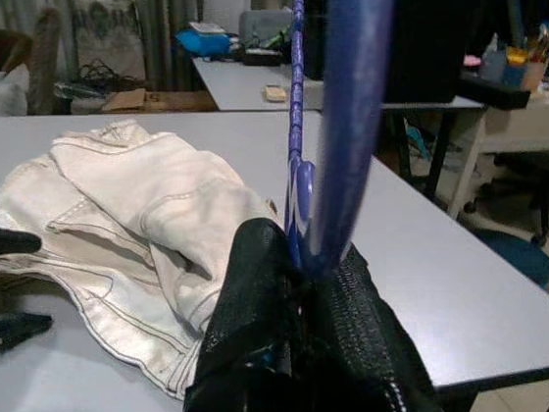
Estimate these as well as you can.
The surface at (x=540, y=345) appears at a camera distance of 31.3cm.
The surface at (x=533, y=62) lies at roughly 105.9cm from the camera.
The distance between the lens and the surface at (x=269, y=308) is 6.2cm.
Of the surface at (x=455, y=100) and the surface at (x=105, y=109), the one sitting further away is the surface at (x=105, y=109).
